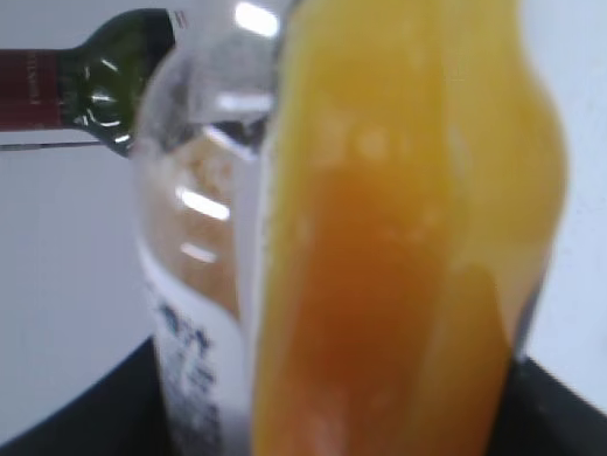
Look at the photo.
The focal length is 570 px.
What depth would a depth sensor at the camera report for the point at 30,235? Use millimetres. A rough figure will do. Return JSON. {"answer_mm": 385}
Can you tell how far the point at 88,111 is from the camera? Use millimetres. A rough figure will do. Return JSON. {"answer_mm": 196}
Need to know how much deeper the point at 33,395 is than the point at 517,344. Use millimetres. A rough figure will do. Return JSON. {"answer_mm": 211}
